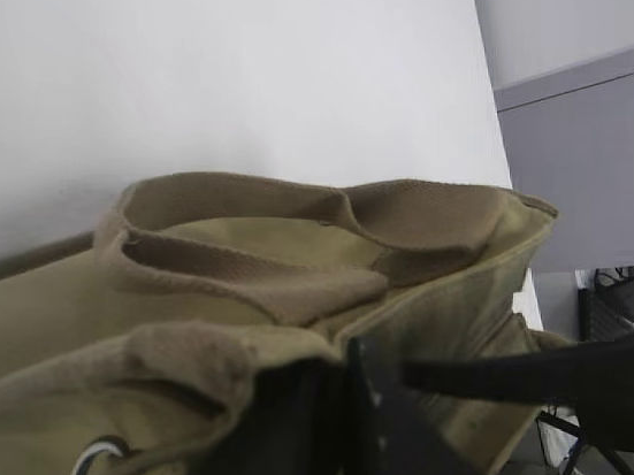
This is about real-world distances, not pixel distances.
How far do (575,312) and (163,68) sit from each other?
47.92 inches

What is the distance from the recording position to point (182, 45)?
0.38 metres

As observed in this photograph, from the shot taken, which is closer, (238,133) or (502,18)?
(238,133)

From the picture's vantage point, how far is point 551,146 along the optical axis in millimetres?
964

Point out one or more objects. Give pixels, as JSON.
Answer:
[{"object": "metal ring", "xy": [91, 474]}]

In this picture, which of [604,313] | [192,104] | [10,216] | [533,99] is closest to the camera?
[10,216]

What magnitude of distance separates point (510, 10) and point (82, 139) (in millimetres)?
630

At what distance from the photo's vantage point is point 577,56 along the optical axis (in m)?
0.72

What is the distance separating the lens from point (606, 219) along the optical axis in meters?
1.00

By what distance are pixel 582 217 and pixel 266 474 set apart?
1064mm

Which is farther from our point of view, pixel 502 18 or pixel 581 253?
pixel 581 253

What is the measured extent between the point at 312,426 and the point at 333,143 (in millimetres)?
410

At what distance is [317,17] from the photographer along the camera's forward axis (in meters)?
0.49

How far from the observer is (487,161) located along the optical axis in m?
0.70

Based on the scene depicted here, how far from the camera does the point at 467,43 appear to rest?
714 mm

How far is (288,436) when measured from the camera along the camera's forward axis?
0.265ft

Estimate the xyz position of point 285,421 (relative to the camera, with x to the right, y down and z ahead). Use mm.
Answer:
(-5, 27, 85)

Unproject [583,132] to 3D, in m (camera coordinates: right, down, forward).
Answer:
(0.437, -0.172, 0.930)
